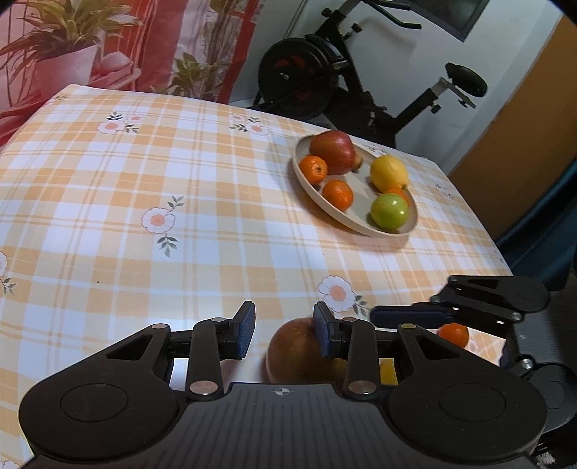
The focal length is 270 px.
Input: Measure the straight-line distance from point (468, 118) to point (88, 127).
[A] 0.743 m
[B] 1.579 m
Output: B
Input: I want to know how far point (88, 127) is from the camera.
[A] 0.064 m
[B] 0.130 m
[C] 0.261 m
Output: C
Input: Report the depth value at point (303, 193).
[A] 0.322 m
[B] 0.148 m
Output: A
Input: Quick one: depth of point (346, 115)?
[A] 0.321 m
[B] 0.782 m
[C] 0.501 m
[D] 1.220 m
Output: D
